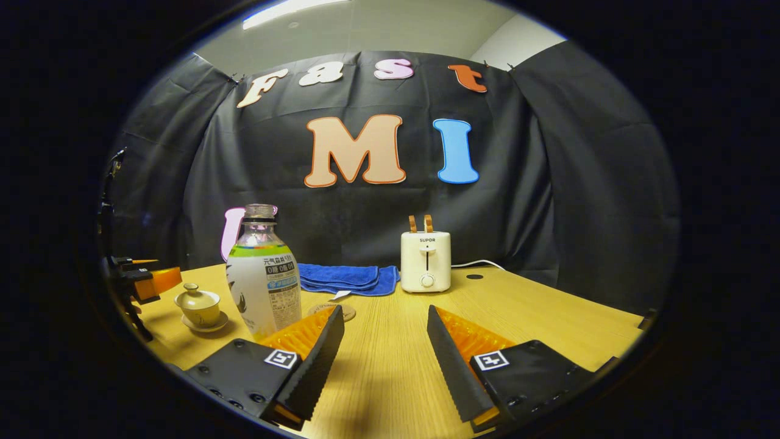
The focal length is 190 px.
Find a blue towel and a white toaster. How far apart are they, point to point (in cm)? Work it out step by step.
Blue towel: pixel (388, 278), depth ≈ 59.0 cm
White toaster: pixel (426, 256), depth ≈ 45.9 cm
Difference in the image plane ≈ 14.0 cm
Depth difference = 59.0 - 45.9 = 13.1 cm
Distance = √(difference in the image plane² + depth difference²) = √(14.0² + 13.1²) = 19.2 cm
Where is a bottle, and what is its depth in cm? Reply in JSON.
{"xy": [264, 278], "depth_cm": 11.5}
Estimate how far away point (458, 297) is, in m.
0.428
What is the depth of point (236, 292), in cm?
10.4
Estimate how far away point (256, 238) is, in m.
0.128
